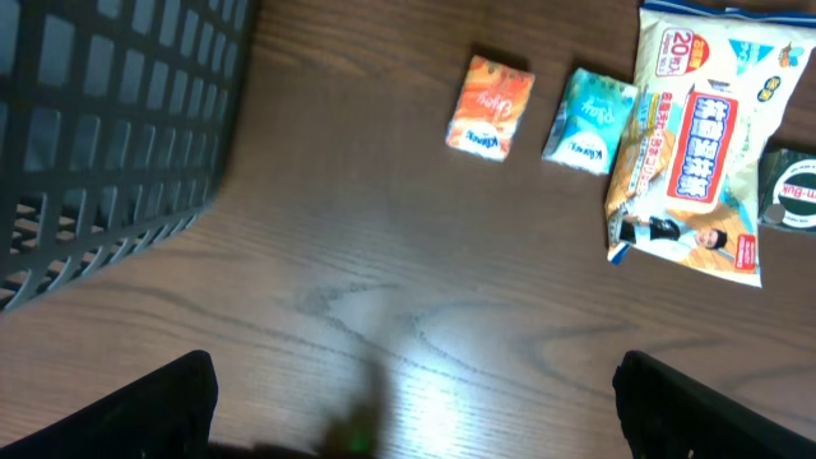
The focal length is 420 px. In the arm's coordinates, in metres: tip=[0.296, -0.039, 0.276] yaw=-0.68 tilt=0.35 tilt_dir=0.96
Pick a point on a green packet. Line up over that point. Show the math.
Green packet: at (786, 166)
Going straight down, the gripper lands at: (418, 234)
Offset right in the image ≈ 0.300 m
Offset up in the image ≈ 0.062 m
Image right, in the arm's axes = (cos(yaw), sin(yaw)) = (cos(-0.68), sin(-0.68)) = (0.778, -0.629)
Image up, in the arm's axes = (-sin(yaw), cos(yaw)) = (0.629, 0.778)
Move = offset right × image right + offset up × image up = 0.300 × (0.778, -0.629) + 0.062 × (0.629, 0.778) = (0.272, -0.140) m
Goal = tip + move = (0.296, -0.039) + (0.272, -0.140) = (0.568, -0.179) m
Length of the move = √(0.272² + (-0.140)²) = 0.306 m
Lined up already (within 0.02 m)? 0.306 ≥ 0.02, so no
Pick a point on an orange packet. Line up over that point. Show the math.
Orange packet: at (497, 87)
Going straight down, the gripper lands at: (418, 234)
Offset right in the image ≈ 0.063 m
Offset up in the image ≈ 0.123 m
Image right, in the arm's axes = (cos(yaw), sin(yaw)) = (cos(-0.68), sin(-0.68)) = (0.778, -0.629)
Image up, in the arm's axes = (-sin(yaw), cos(yaw)) = (0.629, 0.778)
Move = offset right × image right + offset up × image up = 0.063 × (0.778, -0.629) + 0.123 × (0.629, 0.778) = (0.126, 0.056) m
Goal = tip + move = (0.296, -0.039) + (0.126, 0.056) = (0.422, 0.017) m
Length of the move = √(0.126² + 0.056²) = 0.138 m
Lined up already (within 0.02 m)? 0.138 ≥ 0.02, so no
